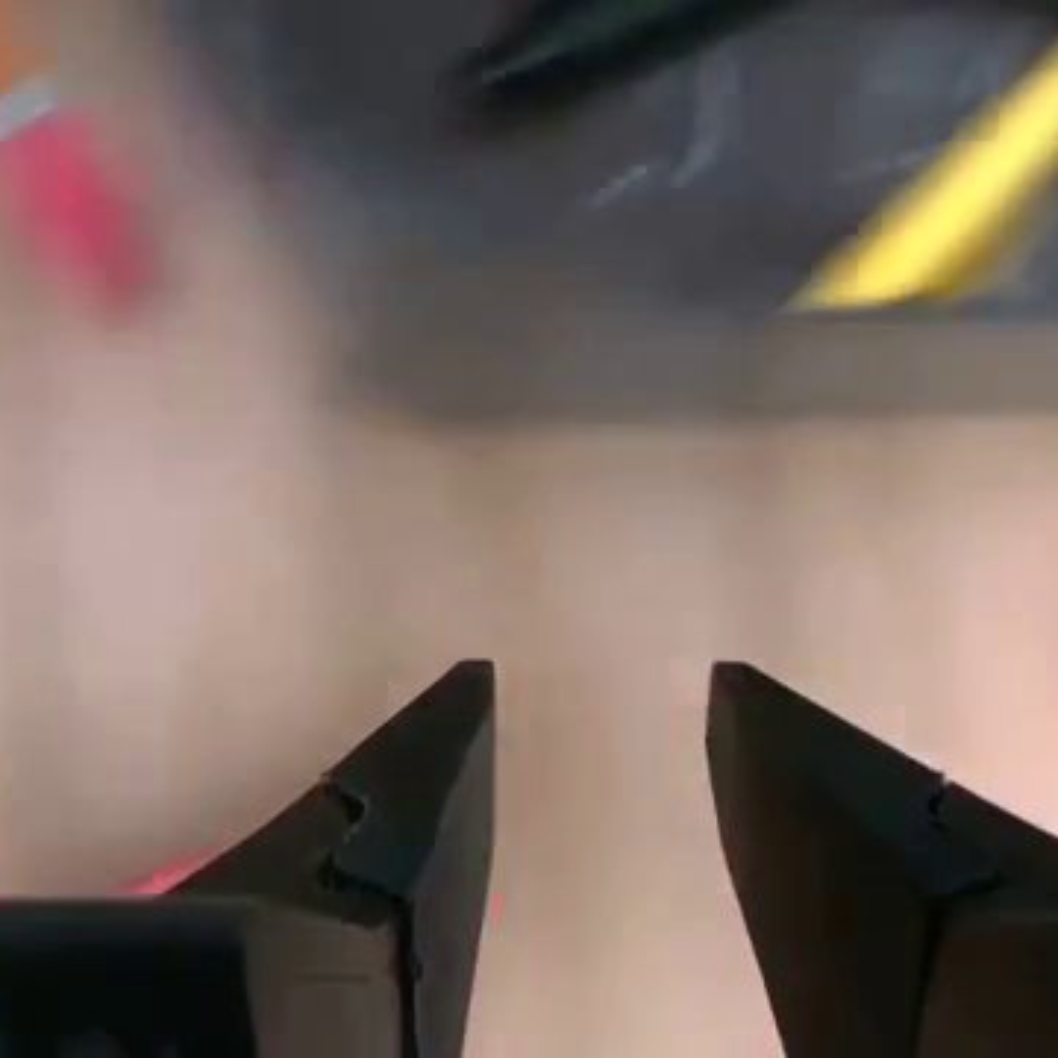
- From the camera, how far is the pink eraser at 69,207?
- 5.2 in
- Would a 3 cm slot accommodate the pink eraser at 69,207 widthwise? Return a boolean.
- true
